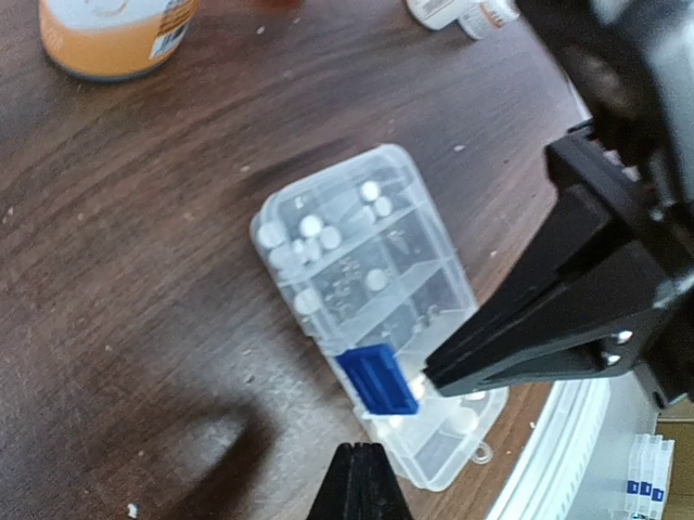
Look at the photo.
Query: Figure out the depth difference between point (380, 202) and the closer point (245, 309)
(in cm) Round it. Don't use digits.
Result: Three centimetres.
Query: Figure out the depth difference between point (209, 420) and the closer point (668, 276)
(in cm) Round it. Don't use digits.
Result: Three centimetres.
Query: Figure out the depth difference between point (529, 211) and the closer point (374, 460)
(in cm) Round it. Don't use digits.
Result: Sixteen centimetres.
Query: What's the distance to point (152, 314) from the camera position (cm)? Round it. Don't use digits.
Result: Nine centimetres.
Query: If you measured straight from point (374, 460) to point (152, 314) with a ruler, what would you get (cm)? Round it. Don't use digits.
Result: Seven centimetres.
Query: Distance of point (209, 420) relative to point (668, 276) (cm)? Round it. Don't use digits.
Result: Fourteen centimetres.
